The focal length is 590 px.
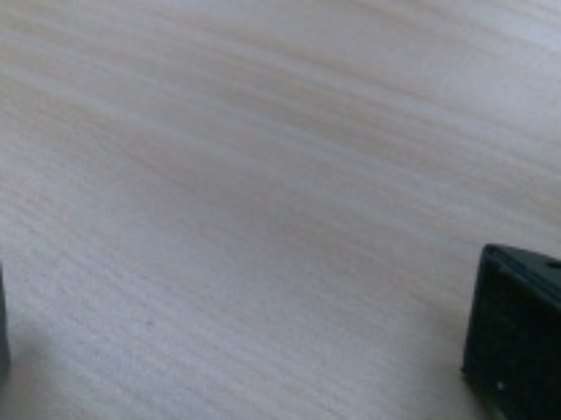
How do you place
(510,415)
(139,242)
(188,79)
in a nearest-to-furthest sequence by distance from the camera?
(510,415) → (139,242) → (188,79)

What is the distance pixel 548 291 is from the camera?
7.9 cm

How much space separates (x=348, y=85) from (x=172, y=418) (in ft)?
0.27

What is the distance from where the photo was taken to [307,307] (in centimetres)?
10.9

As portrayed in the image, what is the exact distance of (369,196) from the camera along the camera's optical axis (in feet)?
0.41

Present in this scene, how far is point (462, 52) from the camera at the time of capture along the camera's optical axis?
147mm

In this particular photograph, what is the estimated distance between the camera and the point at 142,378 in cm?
9.9

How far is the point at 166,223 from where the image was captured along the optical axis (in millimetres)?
115

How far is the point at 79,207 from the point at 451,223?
0.242 ft

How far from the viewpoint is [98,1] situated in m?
0.14

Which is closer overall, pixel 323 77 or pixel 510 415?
pixel 510 415

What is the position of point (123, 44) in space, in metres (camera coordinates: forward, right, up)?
(0.138, -0.037, 0.039)

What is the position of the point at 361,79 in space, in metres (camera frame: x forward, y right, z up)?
(0.140, 0.018, 0.029)

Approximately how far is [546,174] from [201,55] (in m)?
0.08

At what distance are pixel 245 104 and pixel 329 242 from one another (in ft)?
0.12

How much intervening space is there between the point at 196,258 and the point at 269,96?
0.143ft

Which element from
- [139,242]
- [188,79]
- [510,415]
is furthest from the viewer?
[188,79]

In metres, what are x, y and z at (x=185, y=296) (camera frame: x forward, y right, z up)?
(0.108, -0.018, -0.016)

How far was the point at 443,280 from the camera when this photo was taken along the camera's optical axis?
0.12 m

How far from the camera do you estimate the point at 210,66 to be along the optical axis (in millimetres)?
137

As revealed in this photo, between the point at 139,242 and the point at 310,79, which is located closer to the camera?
the point at 139,242

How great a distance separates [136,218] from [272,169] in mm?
30

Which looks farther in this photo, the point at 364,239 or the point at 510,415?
the point at 364,239
